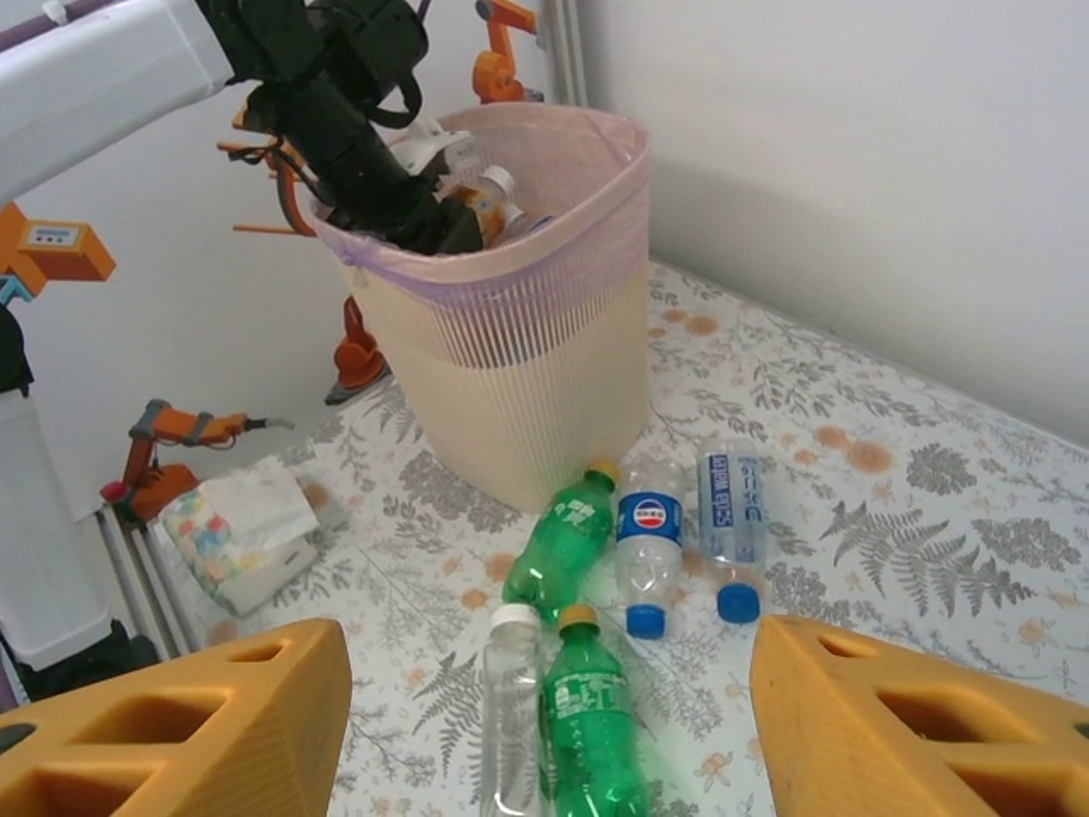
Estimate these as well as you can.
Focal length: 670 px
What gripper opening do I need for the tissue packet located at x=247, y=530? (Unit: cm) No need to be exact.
Roughly 12 centimetres.

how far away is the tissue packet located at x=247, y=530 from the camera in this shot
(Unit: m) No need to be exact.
Roughly 0.62 metres.

